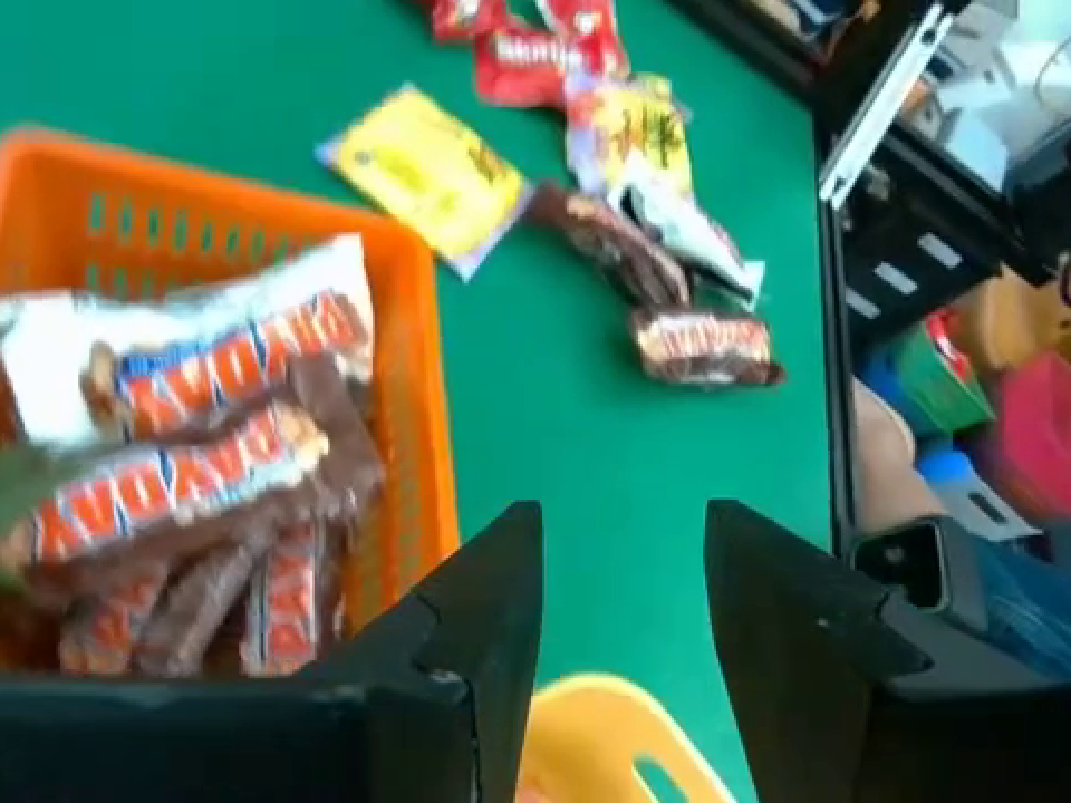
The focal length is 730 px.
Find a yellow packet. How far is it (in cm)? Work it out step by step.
Pixel: (418, 163)
Edges: (364, 118), (503, 234)
Size in pixels = sqrt((503 - 364)**2 + (234 - 118)**2) = 181 px
Physical size ~ 8.0 cm
Depth = focal length * physical size / size in pixels = 730 * 8.0 / 181 = 32.3 cm
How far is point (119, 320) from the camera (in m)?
0.17
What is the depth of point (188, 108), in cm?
28.2
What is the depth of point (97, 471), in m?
0.16
